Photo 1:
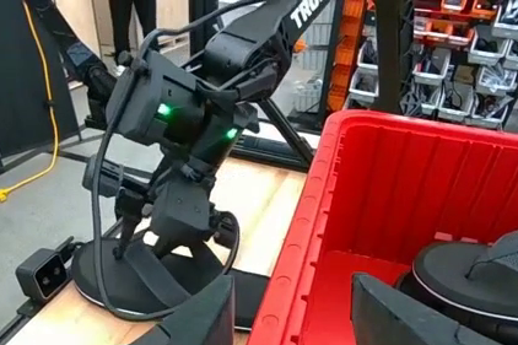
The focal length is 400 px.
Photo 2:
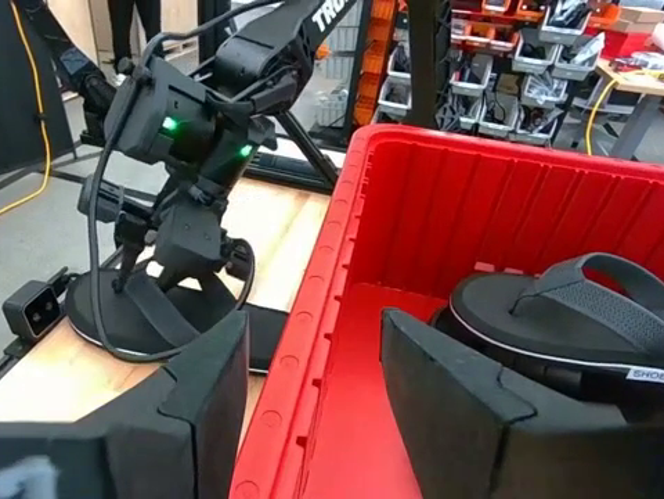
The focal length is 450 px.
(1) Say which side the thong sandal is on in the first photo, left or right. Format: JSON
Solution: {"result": "right"}
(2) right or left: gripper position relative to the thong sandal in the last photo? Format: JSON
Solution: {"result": "left"}
